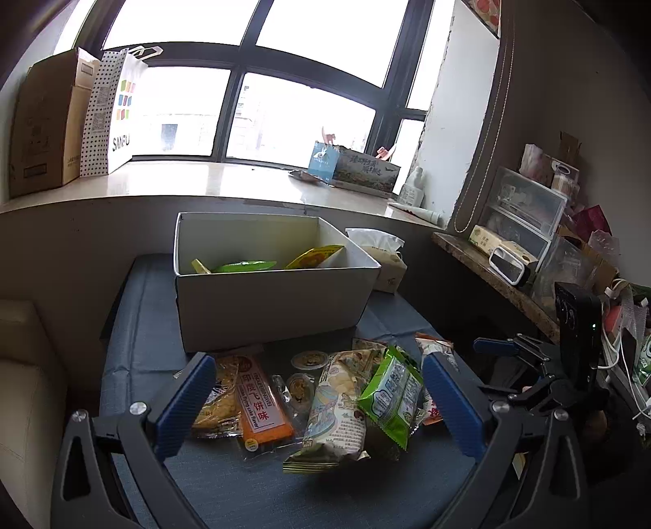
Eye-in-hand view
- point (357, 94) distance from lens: 35.7 inches
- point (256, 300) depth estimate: 11.7 inches
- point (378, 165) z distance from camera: 35.6 inches
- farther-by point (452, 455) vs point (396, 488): 1.6 inches
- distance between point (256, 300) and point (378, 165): 32.9 inches
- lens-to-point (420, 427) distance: 10.9 inches
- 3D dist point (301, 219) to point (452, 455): 19.4 inches
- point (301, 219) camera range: 19.6 inches
